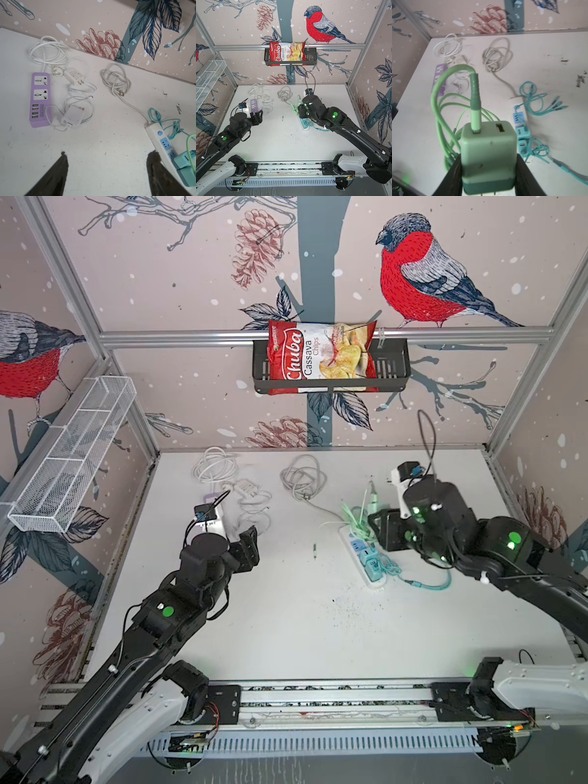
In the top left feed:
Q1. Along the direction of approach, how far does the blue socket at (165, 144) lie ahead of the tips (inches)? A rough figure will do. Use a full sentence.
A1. The forward offset of the blue socket at (165, 144) from the gripper's fingertips along the gripper's pointing direction is 8 inches.

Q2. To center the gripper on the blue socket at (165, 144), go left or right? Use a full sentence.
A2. To center on the blue socket at (165, 144), the arm must translate right.

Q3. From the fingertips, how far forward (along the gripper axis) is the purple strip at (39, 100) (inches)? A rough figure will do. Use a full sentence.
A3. For the fingertips to be even with the purple strip at (39, 100), the arm must advance 8 inches.

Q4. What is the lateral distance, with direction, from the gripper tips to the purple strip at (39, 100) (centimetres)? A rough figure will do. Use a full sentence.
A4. The left/right gap between the gripper fingers and the purple strip at (39, 100) measures 18 centimetres left.

